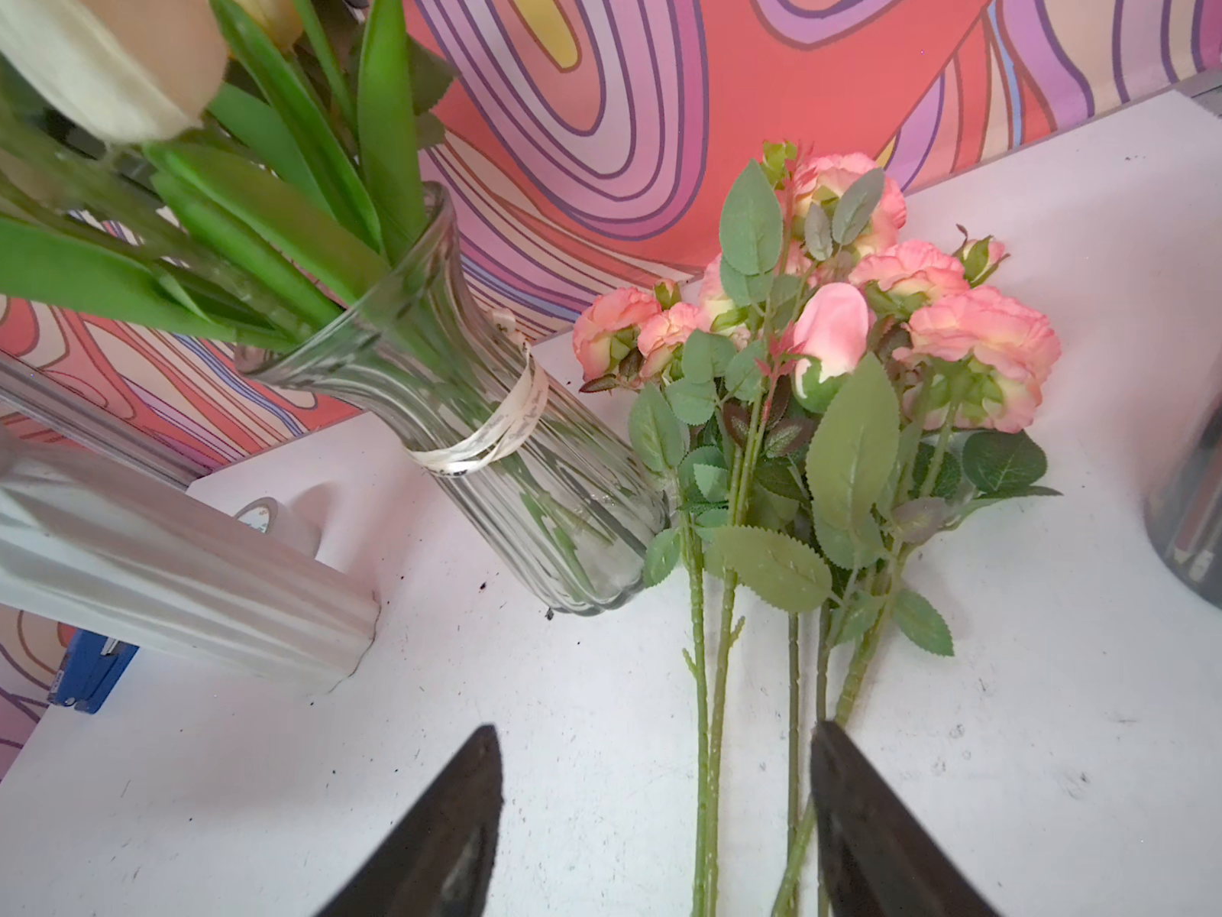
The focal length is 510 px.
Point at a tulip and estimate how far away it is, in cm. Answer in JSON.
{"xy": [121, 62], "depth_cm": 10.7}
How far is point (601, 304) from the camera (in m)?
0.39
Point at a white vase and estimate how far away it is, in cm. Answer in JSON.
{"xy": [81, 542], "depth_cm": 26.1}
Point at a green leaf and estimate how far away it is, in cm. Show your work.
Location: (753, 208)
Opposite edges: (721, 216), (782, 220)
Size in pixels = √((782 − 721)² + (220 − 216)²) = 61 px
Physical size ≈ 3.3 cm
Depth = focal length × physical size ÷ size in pixels = 510 × 3.3 ÷ 61 = 27.6 cm
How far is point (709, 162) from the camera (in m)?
0.43
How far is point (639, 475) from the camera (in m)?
0.30
